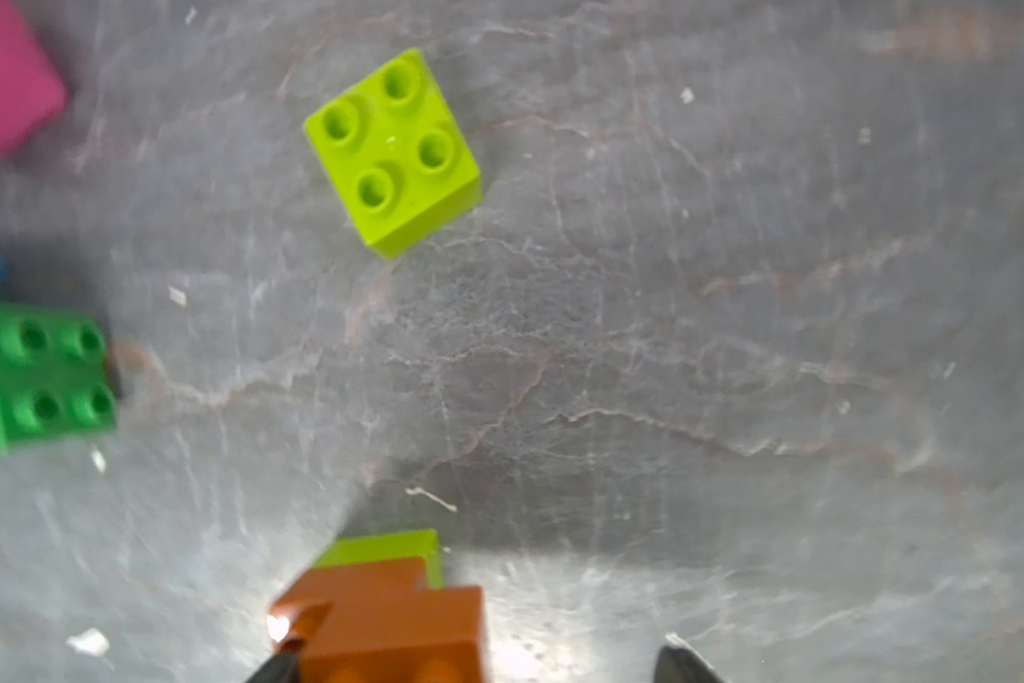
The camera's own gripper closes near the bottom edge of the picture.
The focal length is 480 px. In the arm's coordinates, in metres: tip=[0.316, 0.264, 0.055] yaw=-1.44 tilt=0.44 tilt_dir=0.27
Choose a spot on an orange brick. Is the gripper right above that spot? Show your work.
Orange brick: pixel (393, 675)
Where the gripper would land: (484, 674)
Offset right in the picture ≈ -0.014 m
Offset up in the picture ≈ 0.008 m
Picture right, in the arm's axes = (cos(yaw), sin(yaw)) = (cos(-1.44), sin(-1.44)) = (0.130, -0.991)
Picture up, in the arm's axes = (-sin(yaw), cos(yaw)) = (0.991, 0.130)
Move = offset right * picture right + offset up * picture up = -0.014 * (0.130, -0.991) + 0.008 * (0.991, 0.130) = (0.006, 0.015) m
Target = tip + move = (0.316, 0.264) + (0.006, 0.015) = (0.322, 0.279) m
Distance to move = sqrt(0.006^2 + 0.015^2) = 0.016 m
Lined up (within 0.02 m)? 0.016 < 0.02, so yes
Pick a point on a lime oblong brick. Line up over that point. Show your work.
Lime oblong brick: pixel (403, 545)
Where the gripper would land: (484, 674)
Offset right in the picture ≈ -0.024 m
Offset up in the picture ≈ 0.013 m
Picture right, in the arm's axes = (cos(yaw), sin(yaw)) = (cos(-1.44), sin(-1.44)) = (0.130, -0.991)
Picture up, in the arm's axes = (-sin(yaw), cos(yaw)) = (0.991, 0.130)
Move = offset right * picture right + offset up * picture up = -0.024 * (0.130, -0.991) + 0.013 * (0.991, 0.130) = (0.010, 0.025) m
Target = tip + move = (0.316, 0.264) + (0.010, 0.025) = (0.326, 0.289) m
Distance to move = sqrt(0.010^2 + 0.025^2) = 0.027 m
Already lined up (within 0.02 m)? 0.027 >= 0.02, so no
